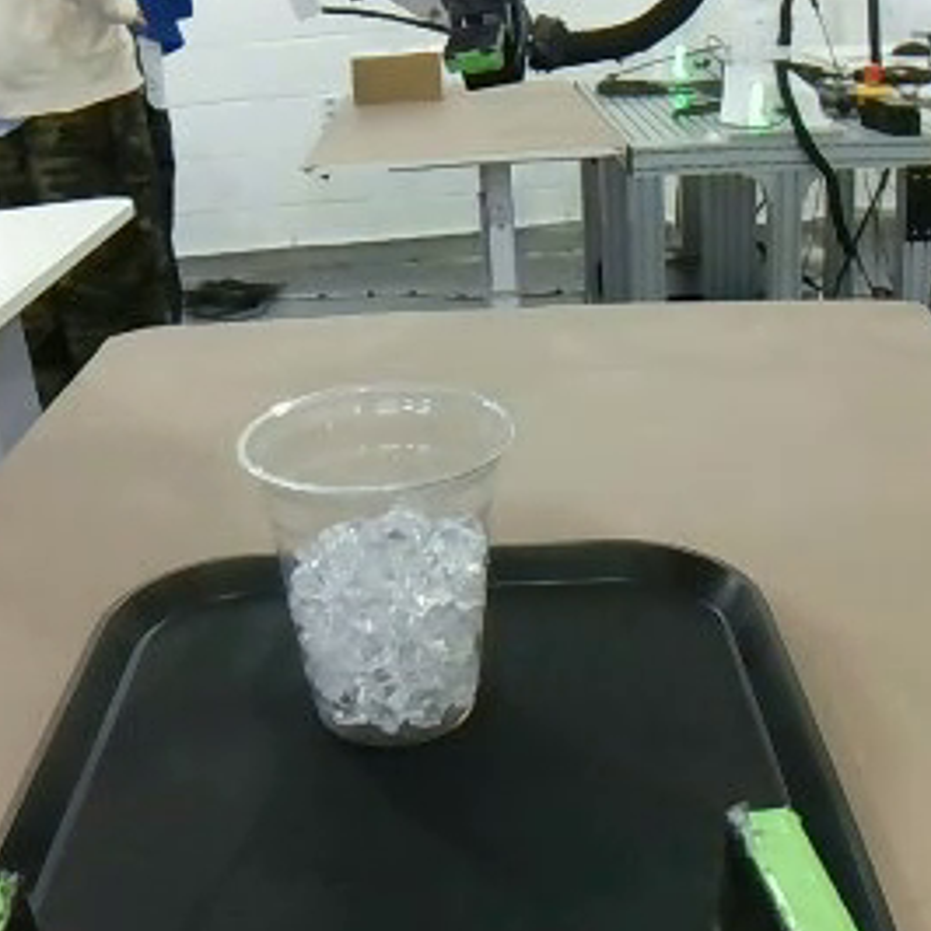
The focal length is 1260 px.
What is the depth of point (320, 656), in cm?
42.7
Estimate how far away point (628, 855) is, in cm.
37.9
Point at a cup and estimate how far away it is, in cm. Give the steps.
Pixel: (372, 638)
Opposite edges: (376, 386), (376, 743)
Apparent size = 743 − 386 = 357 px
Real size ≈ 12.7 cm
Depth = focal length × real size ÷ apparent size = 1260 × 12.7 ÷ 357 = 44.8 cm
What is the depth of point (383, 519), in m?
0.40
